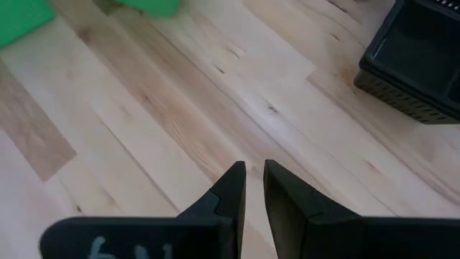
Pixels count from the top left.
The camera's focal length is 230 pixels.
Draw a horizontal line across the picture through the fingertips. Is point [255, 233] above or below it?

below

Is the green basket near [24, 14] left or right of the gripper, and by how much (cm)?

26.6 left

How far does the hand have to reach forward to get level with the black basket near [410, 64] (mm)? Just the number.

134

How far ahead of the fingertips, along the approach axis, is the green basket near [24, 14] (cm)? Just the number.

21.8

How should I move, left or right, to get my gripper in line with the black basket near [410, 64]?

right

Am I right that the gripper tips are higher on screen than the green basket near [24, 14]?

no

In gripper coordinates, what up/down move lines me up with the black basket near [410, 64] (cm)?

3.8 up

